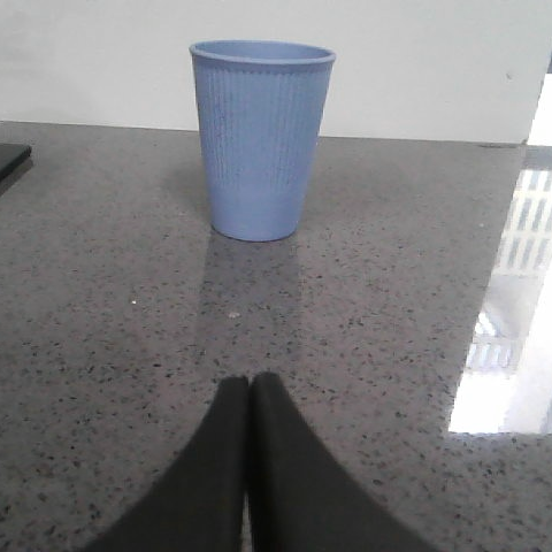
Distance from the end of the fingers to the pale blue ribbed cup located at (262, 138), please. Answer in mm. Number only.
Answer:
206
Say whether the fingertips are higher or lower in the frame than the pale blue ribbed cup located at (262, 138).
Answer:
lower
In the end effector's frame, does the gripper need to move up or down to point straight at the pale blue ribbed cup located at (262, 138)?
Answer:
up
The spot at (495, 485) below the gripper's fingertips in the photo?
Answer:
yes
